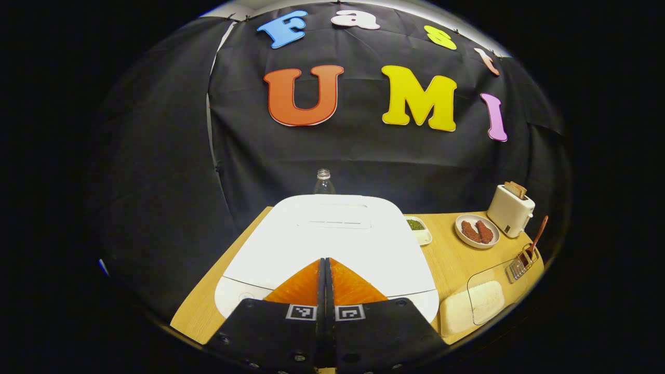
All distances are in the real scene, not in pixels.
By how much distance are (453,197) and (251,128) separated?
101.7 cm

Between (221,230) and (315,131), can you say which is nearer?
(315,131)

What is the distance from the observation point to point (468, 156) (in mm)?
581

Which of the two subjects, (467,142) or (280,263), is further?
(467,142)

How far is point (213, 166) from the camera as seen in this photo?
0.61 meters

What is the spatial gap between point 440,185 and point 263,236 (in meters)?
0.76

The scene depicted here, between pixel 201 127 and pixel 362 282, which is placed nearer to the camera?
pixel 362 282

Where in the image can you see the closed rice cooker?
[332, 236]

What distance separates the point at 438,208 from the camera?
71.5cm

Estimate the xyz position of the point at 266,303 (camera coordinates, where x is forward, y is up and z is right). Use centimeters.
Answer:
(6.8, -7.4, -3.8)

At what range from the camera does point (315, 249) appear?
20.7 cm

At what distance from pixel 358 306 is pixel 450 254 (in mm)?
469

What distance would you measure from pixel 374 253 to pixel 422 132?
0.61 metres

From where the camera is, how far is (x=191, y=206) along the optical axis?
1.704 feet

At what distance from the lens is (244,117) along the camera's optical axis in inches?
22.47

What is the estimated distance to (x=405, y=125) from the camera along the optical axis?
569 mm

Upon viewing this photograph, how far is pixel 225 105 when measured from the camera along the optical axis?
526 millimetres

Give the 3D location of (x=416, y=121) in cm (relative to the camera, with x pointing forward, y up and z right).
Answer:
(55.6, 31.5, 33.9)
